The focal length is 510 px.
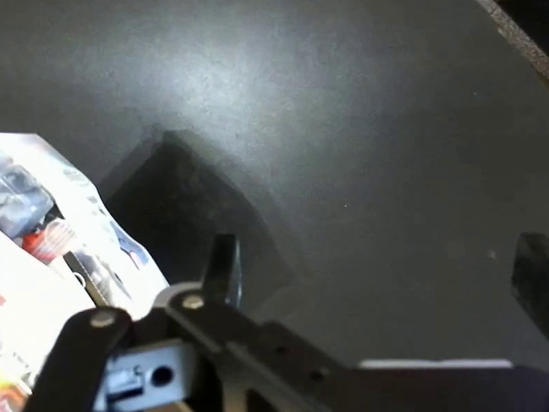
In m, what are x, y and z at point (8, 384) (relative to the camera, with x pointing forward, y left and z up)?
(0.332, 0.172, -0.116)

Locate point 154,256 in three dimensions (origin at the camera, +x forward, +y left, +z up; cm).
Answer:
(46.8, 11.0, -4.7)

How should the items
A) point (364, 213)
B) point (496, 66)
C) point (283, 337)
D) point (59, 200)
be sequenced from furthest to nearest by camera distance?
point (364, 213) > point (496, 66) > point (59, 200) > point (283, 337)

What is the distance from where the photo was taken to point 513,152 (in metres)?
0.381

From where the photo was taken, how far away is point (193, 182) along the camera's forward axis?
0.447 meters

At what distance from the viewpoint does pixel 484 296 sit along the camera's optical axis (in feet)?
1.325

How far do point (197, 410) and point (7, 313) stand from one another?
269 mm

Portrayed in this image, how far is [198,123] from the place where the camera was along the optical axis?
438 mm

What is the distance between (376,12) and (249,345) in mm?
352

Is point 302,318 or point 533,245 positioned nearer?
point 533,245

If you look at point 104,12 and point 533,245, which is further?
point 104,12

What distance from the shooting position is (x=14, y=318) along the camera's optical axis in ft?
1.085

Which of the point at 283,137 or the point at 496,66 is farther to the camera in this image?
the point at 283,137

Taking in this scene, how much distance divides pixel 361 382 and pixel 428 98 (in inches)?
13.56

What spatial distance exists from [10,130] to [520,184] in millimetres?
449

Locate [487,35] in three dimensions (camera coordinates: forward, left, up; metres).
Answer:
(0.372, -0.157, 0.125)

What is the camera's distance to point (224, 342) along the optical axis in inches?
3.84

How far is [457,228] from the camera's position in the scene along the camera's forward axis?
1.313 ft

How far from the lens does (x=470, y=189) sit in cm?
39.3

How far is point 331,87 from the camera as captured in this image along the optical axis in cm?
40.6

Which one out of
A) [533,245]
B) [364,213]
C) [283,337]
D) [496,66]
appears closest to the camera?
[283,337]

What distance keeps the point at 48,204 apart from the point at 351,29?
25.4cm

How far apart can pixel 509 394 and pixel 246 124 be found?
0.360m
